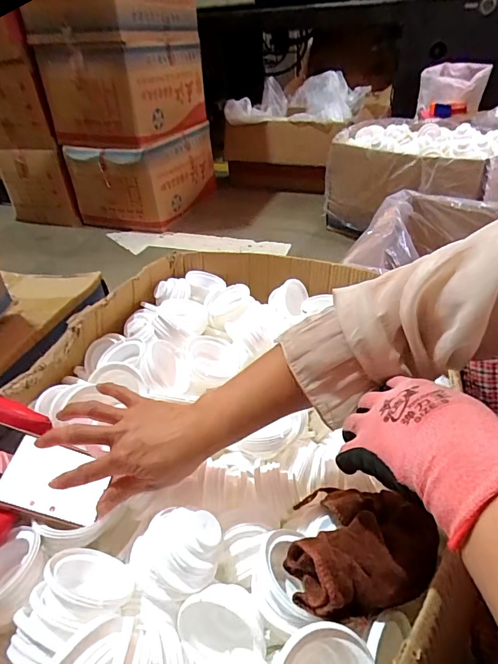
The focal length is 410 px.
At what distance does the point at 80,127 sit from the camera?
4.561 ft

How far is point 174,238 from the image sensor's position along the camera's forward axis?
1636 mm

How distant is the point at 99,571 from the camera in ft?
1.245

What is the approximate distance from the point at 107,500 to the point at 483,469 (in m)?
0.304

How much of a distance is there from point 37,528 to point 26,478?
47 mm

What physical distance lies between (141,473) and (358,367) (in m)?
0.212

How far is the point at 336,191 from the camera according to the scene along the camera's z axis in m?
1.566

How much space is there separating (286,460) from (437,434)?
286mm

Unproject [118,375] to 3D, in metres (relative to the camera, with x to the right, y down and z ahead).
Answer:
(-0.161, 0.054, 0.510)

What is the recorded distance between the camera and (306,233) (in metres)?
1.683

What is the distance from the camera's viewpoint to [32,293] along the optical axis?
783 mm

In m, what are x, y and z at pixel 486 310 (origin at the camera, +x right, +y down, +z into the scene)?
(0.162, -0.015, 0.283)

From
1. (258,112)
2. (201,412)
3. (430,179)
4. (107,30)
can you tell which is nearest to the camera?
(201,412)

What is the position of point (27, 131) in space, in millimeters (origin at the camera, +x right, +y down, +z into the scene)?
(-771, -699, 1442)

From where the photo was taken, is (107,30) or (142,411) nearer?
(142,411)

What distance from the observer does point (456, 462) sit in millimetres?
228

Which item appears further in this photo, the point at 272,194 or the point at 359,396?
the point at 272,194

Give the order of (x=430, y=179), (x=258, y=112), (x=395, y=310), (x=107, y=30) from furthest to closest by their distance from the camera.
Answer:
1. (x=258, y=112)
2. (x=430, y=179)
3. (x=107, y=30)
4. (x=395, y=310)

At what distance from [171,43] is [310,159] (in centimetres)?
83.5

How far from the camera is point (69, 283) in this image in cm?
76.0

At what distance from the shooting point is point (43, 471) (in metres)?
0.403

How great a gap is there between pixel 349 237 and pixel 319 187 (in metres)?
0.565

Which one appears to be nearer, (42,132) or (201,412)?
(201,412)
